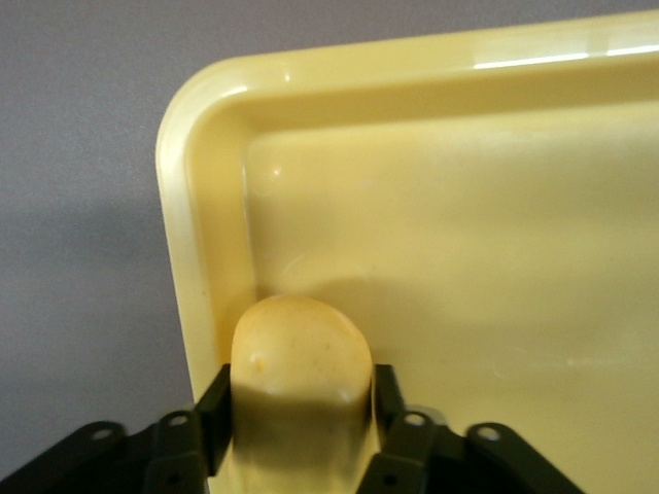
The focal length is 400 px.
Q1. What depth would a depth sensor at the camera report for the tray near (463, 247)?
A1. 179 millimeters

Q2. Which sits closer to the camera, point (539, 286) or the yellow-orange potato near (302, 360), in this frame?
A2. The yellow-orange potato near (302, 360)

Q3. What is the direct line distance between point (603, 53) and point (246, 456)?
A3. 182 millimeters

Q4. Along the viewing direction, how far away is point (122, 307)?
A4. 210 millimeters

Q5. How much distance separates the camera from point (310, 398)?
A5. 133 millimeters

